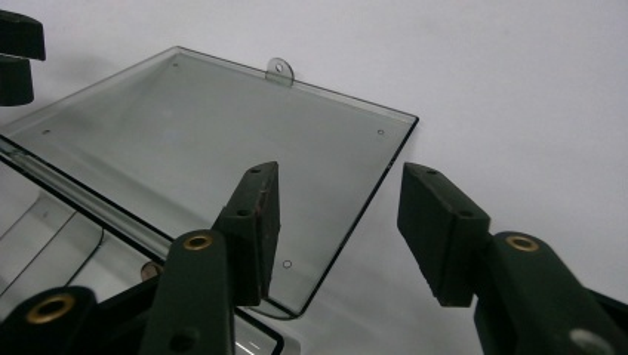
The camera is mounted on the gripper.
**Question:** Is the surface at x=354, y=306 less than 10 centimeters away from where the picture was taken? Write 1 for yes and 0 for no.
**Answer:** 0

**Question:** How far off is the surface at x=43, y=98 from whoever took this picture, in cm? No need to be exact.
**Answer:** 23 centimeters.

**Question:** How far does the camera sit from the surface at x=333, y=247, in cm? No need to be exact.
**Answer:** 15 centimeters.

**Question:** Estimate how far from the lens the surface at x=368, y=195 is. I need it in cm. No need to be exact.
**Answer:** 16 centimeters.

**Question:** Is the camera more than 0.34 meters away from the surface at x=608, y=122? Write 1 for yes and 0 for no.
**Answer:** 0

